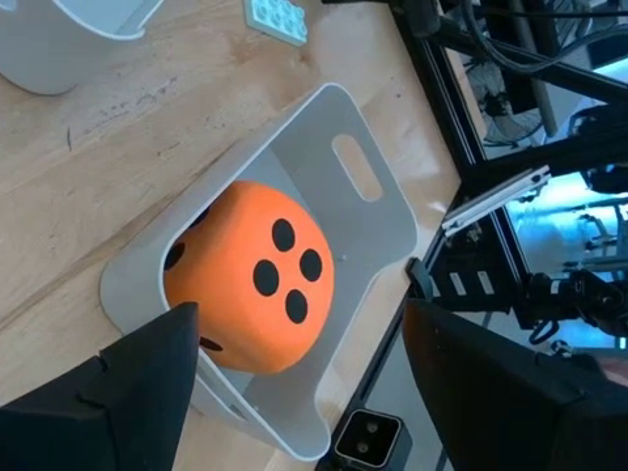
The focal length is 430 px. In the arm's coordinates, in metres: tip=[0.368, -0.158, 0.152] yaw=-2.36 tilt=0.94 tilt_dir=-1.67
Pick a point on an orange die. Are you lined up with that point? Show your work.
Orange die: pixel (250, 281)
Spot straight below the gripper: (62, 317)
Error right in the picture ≈ 0.047 m
Error up in the picture ≈ 0.015 m
Picture right, in the arm's axes = (cos(yaw), sin(yaw)) = (cos(-2.36), sin(-2.36)) = (-0.710, -0.704)
Picture up, in the arm's axes = (-sin(yaw), cos(yaw)) = (0.704, -0.710)
Move = error right × picture right + error up × picture up = 0.047 × (-0.710, -0.704) + 0.015 × (0.704, -0.710) = (-0.023, -0.044) m
Target = tip + move = (0.368, -0.158) + (-0.023, -0.044) = (0.345, -0.202) m
Distance to move = √((-0.023)² + (-0.044)²) = 0.050 m
Lined up (within 0.02 m)? 0.050 ≥ 0.02, so no
